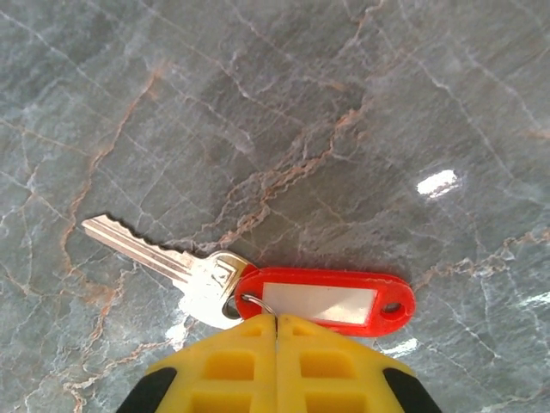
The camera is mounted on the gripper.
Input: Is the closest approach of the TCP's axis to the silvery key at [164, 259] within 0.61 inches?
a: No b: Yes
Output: a
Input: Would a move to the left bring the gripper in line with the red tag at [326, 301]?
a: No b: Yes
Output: a
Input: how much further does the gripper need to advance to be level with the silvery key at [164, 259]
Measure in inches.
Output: 0.3 inches
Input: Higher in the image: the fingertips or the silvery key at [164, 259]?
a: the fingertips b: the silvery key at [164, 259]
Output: b
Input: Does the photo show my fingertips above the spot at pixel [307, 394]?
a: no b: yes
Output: b
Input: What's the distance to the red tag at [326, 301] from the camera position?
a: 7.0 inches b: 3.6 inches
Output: b
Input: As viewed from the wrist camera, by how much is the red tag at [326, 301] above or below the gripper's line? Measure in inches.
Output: Up by 0.4 inches
